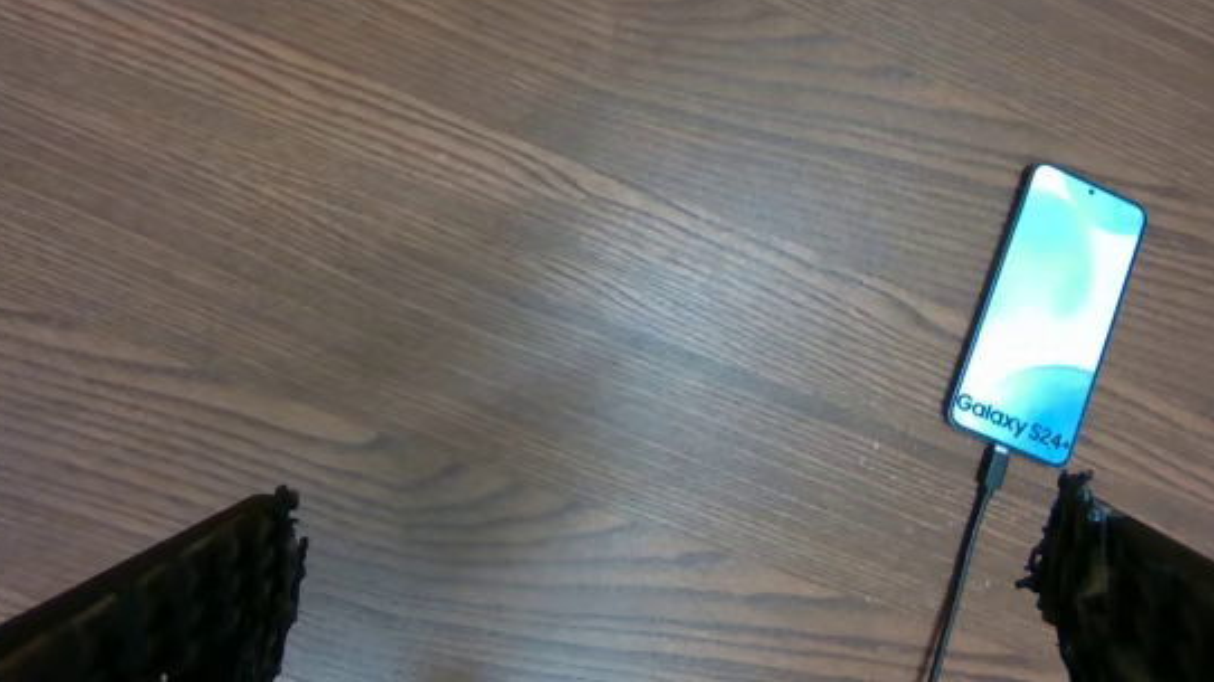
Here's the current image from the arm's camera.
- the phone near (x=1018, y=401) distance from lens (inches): 15.5
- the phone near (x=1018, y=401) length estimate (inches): 6.1
